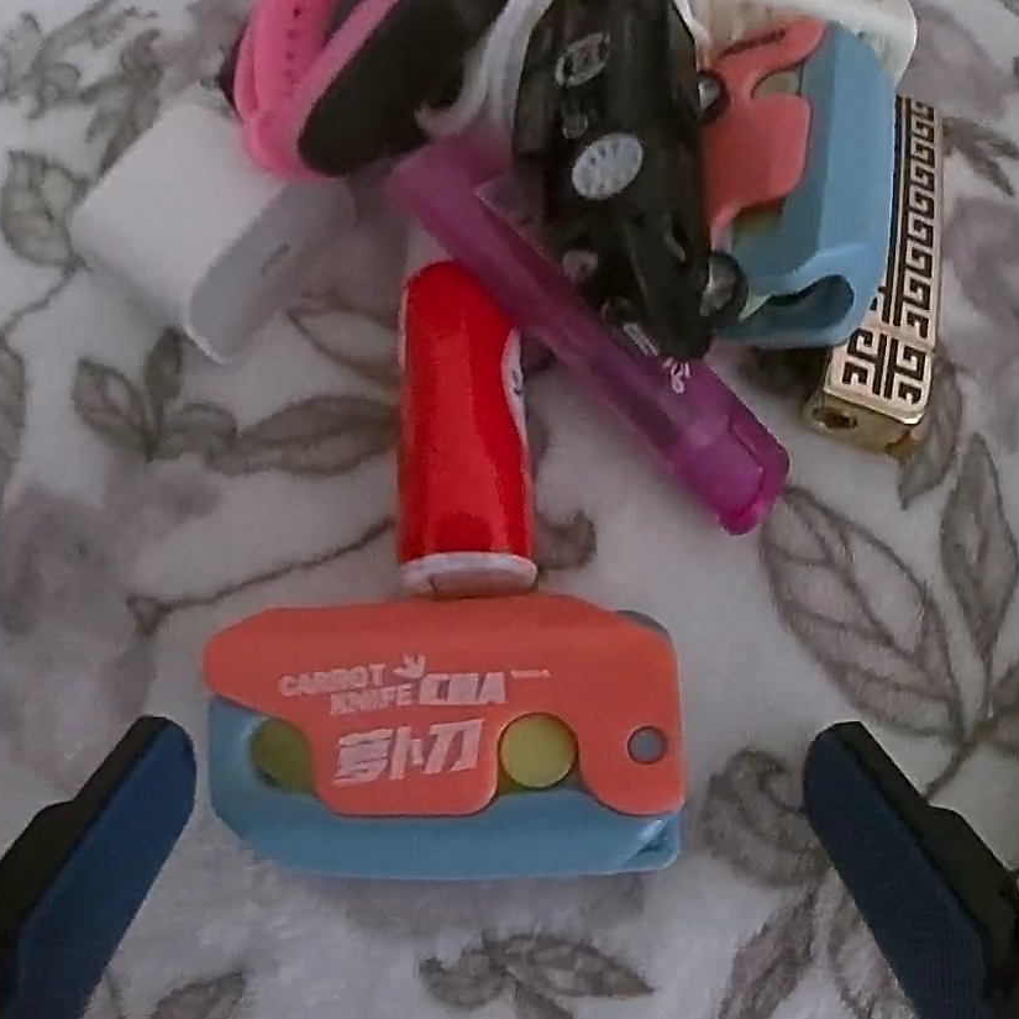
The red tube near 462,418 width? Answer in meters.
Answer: 0.018 meters
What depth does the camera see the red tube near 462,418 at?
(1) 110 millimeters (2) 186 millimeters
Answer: 1
